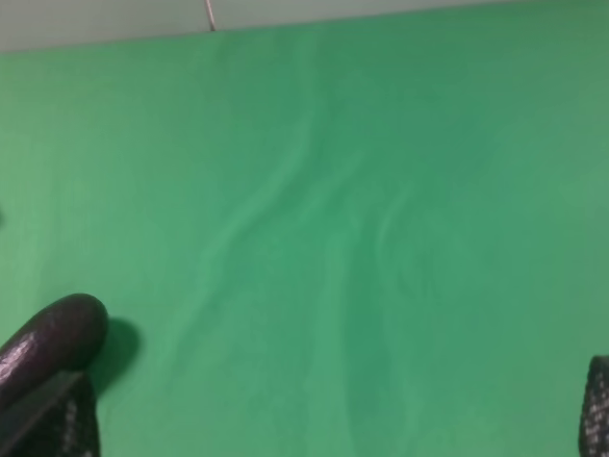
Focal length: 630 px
Q1. Which sits closer to the camera, the surface at <358, 68> or the surface at <2, 227>, in this frame?
A. the surface at <358, 68>
B. the surface at <2, 227>
A1. B.

Q2. Which is nearer to us in this shot, the surface at <482, 239> or the surface at <283, 39>?
A. the surface at <482, 239>
B. the surface at <283, 39>
A2. A.

Q3. For this image, determine the depth of the surface at <55, 366>.
A. 36.2 centimetres
B. 7.7 centimetres
C. 16.7 centimetres
A3. A.

Q4. Camera-wise, the surface at <282, 263> or the surface at <80, 311>, which is closer?
A. the surface at <282, 263>
B. the surface at <80, 311>
A4. B.

Q5. what is distance between the surface at <80, 311> and the surface at <55, 366>
A. 2.0 centimetres
B. 3.5 centimetres
A5. B.

Q6. Please determine how far apart the surface at <283, 39> and the surface at <482, 239> are.
A. 57.0 centimetres
B. 30.2 centimetres
A6. B.

Q7. If you measured straight from the surface at <2, 227> to the surface at <358, 68> with a ruler, what would you get?
A. 16.4 centimetres
B. 33.3 centimetres
A7. B.

